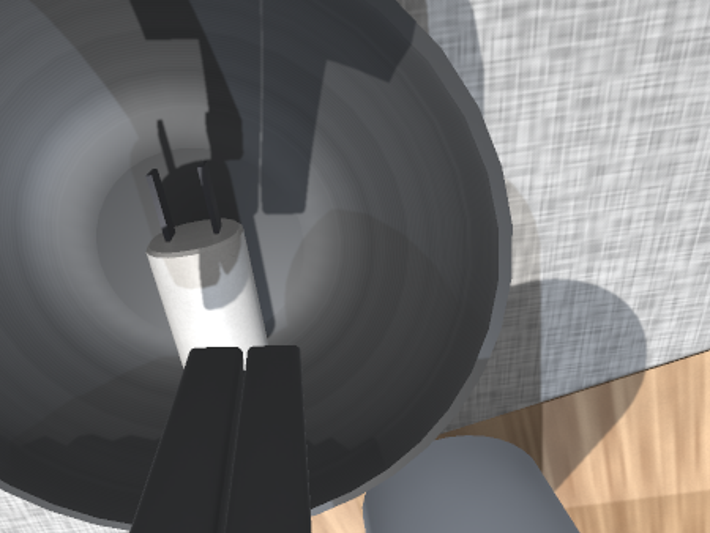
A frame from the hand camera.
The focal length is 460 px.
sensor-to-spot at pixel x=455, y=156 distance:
10.3 cm
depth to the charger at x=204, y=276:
11.0 cm
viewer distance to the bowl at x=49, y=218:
12.0 cm
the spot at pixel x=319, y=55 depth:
10.1 cm
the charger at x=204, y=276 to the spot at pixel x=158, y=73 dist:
5.0 cm
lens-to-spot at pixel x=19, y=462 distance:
11.6 cm
